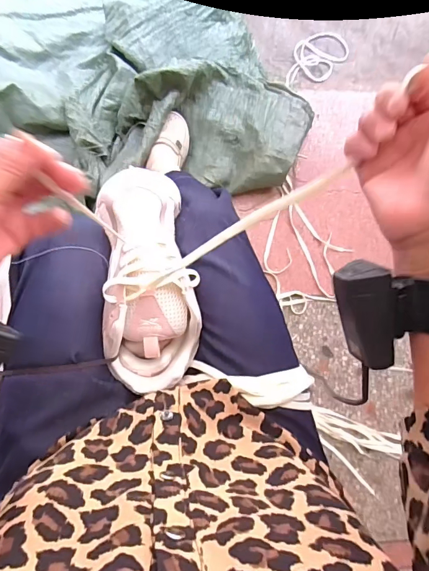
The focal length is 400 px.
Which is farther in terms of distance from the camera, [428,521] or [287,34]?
[287,34]

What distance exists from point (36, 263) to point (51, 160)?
189 mm

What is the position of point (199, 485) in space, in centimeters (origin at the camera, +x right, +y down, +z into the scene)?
(-1.1, 14.7, 29.3)

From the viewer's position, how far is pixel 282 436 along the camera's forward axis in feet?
1.301

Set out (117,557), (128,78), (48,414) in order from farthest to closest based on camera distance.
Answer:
1. (128,78)
2. (48,414)
3. (117,557)

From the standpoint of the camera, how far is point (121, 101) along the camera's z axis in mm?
847

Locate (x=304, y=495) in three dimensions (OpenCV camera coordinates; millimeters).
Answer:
(62, 145, 275)

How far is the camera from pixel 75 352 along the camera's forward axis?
0.409 meters

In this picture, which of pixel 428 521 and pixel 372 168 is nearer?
pixel 428 521

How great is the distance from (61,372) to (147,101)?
0.662 m

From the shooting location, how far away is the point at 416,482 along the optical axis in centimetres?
25.8

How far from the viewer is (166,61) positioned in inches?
34.51

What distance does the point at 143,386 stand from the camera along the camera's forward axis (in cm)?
43.0

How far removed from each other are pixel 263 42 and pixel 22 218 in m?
0.928

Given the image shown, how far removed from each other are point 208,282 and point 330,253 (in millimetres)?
549

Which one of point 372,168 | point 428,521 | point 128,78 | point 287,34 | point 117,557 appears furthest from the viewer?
point 287,34

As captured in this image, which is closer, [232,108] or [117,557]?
[117,557]

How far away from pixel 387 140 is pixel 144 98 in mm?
713

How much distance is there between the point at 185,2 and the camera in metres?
0.901

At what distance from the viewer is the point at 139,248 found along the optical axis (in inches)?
16.78

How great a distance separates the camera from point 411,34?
3.489 ft

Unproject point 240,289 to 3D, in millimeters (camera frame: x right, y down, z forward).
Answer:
(29, 5, 455)

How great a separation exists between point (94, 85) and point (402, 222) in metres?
0.855
